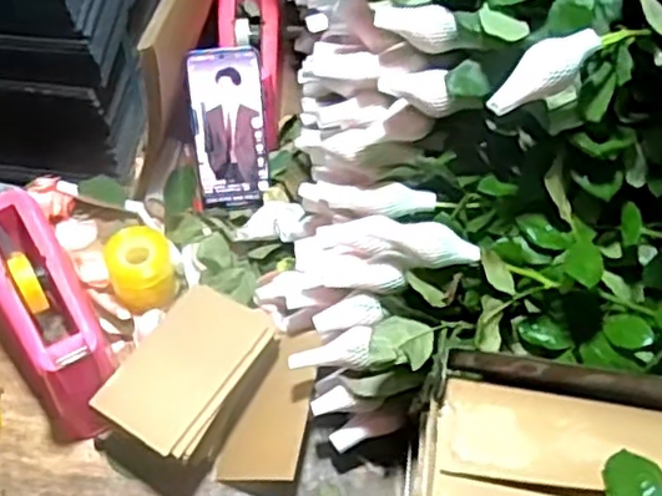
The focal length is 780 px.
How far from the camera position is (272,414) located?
0.649 metres

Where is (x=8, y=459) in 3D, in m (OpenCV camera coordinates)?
(-0.270, 0.177, 0.635)

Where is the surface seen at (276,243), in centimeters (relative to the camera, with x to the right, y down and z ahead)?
(-5.4, -0.4, 76.0)

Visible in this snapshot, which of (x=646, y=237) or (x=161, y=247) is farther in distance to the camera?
(x=161, y=247)

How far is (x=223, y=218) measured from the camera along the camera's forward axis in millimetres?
769

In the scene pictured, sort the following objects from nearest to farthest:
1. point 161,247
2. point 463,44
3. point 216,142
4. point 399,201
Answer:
point 463,44, point 399,201, point 161,247, point 216,142

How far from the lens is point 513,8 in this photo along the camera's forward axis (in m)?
0.576

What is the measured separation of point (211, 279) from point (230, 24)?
0.306 metres

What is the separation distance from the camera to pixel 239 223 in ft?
2.552

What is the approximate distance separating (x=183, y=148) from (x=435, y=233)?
0.367m

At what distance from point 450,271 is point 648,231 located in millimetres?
154

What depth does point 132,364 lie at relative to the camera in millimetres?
629

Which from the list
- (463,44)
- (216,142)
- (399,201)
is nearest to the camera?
(463,44)

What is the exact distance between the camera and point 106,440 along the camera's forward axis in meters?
0.653

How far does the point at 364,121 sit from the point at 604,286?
22.2 centimetres

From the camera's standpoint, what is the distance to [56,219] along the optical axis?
76.0cm

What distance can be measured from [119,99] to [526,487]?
1.719 feet

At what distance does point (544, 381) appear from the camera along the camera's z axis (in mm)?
536

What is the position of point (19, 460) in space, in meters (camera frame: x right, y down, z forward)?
(-0.261, 0.178, 0.636)

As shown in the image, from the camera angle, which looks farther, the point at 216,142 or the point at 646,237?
the point at 216,142

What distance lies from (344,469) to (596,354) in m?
0.227

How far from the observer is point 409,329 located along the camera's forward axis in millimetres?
570

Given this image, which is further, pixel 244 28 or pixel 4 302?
pixel 244 28
